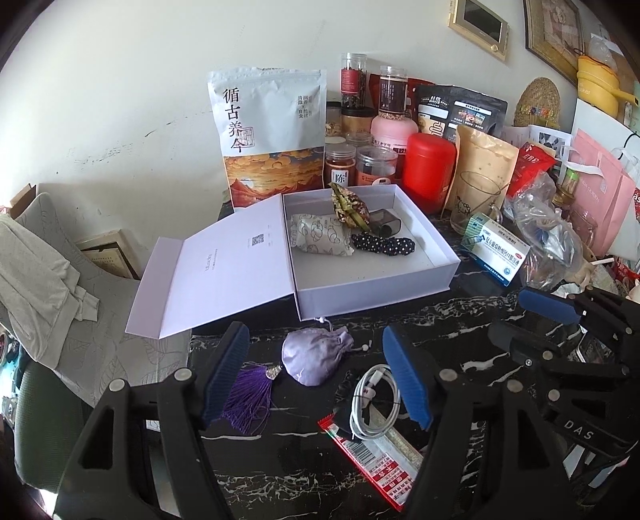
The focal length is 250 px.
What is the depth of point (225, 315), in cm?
27.7
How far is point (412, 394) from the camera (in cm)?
7.5
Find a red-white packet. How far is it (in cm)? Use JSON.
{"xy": [372, 460], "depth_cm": 17.2}
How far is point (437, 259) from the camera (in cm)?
35.5
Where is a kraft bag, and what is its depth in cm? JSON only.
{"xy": [480, 168], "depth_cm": 39.2}
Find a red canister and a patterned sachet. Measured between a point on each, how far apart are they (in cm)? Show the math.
Red canister: pixel (428, 172), depth: about 41.5 cm
Patterned sachet: pixel (320, 239), depth: about 37.0 cm
Gap across the image: about 24.8 cm
Depth gap = 41.5 - 37.0 = 4.5 cm
Total distance = sqrt(gap across the image^2 + depth gap^2) = sqrt(24.8^2 + 4.5^2) = 25.2 cm
